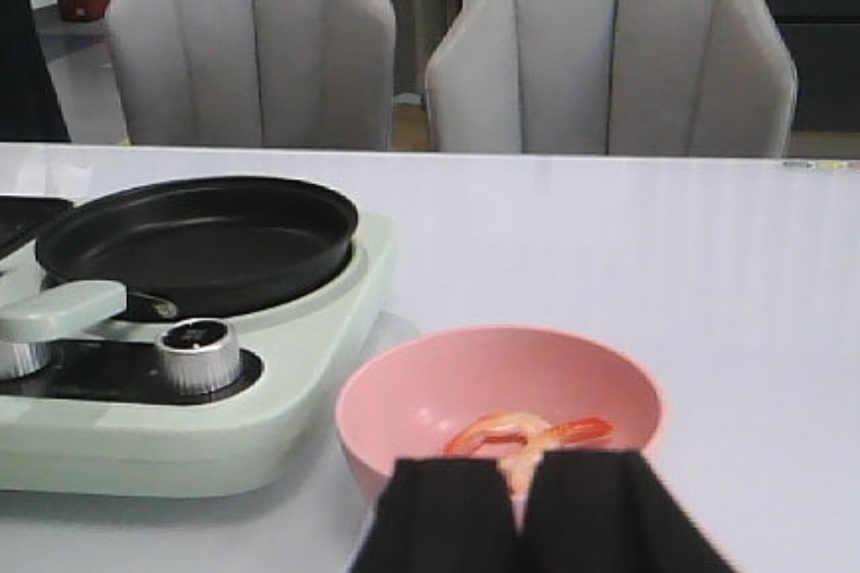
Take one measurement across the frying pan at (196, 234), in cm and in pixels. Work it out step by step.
Physical span ~ 15.4 cm
Edge pixels: (38, 259), (352, 238)
Span in the image = sqrt((352 - 38)**2 + (259 - 238)**2) = 315 px
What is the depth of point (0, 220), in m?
0.605
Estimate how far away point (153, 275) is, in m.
0.514
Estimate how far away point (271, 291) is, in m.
0.469
